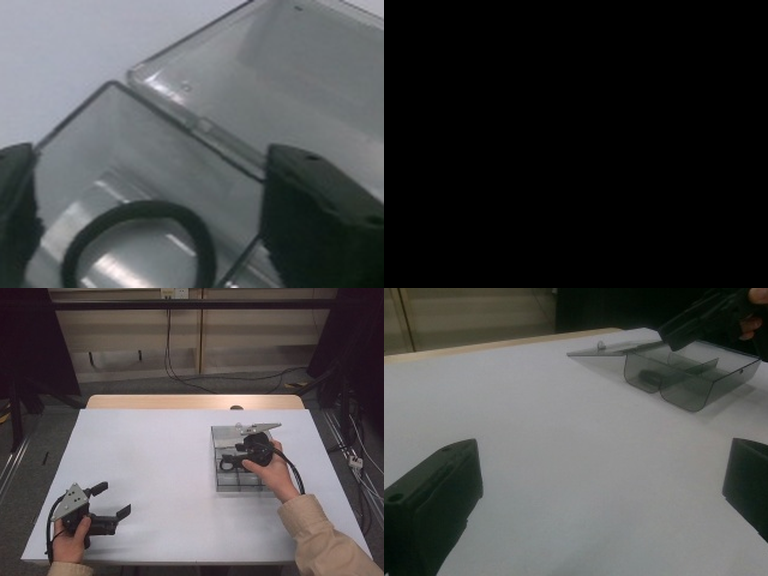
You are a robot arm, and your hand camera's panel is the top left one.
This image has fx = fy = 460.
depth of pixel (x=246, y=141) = 18.0 centimetres
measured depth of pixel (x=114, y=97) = 14.1 centimetres
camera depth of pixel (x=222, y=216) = 15.6 centimetres
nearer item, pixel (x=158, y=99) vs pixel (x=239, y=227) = pixel (x=239, y=227)
